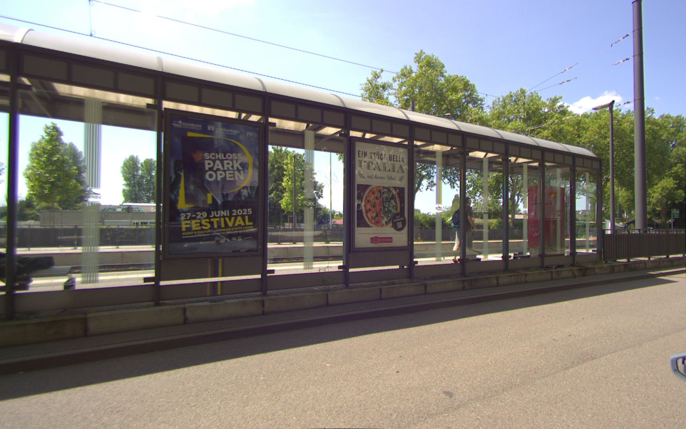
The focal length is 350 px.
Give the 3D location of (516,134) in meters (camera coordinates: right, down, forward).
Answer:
(4.22, -1.96, 8.68)

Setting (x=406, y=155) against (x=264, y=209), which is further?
(x=406, y=155)

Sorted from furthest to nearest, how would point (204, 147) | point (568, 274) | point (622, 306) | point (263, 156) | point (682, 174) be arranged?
point (682, 174)
point (568, 274)
point (622, 306)
point (263, 156)
point (204, 147)

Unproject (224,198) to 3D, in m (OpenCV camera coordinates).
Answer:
(-1.66, -0.25, 4.83)

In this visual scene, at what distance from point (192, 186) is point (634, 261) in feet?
41.2

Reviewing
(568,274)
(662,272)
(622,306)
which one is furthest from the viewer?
(662,272)

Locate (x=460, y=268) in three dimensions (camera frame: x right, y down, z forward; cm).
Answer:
(232, 100, 715)

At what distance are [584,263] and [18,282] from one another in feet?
37.1

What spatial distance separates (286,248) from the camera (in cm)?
1519

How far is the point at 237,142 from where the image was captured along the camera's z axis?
491cm

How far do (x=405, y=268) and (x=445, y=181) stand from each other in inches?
1489

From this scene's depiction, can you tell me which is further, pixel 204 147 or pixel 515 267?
pixel 515 267

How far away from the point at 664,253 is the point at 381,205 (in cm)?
1214

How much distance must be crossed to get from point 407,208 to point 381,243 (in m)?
0.84

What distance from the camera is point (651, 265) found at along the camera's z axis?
1126cm

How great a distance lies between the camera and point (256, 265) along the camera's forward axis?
5.06 meters

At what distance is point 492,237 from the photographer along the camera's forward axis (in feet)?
87.6

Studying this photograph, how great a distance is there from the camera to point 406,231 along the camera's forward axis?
254 inches

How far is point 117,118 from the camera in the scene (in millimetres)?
5715

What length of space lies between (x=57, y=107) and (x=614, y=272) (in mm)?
12744

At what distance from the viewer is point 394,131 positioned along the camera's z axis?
632 centimetres

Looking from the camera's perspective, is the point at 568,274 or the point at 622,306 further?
the point at 568,274

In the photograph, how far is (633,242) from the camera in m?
11.0
